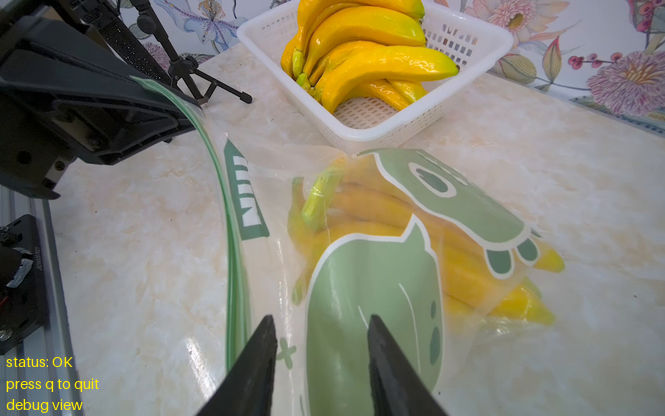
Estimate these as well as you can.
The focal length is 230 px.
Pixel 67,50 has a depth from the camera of 116 mm.
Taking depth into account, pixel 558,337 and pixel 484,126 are 265 mm apart.
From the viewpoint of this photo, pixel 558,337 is 217 mm away.
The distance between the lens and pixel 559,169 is 303 mm.
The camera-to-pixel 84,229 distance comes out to 351 mm.
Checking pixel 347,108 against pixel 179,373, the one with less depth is pixel 179,373.
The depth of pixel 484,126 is 356 mm.
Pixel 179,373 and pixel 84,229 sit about 271 mm from each other.
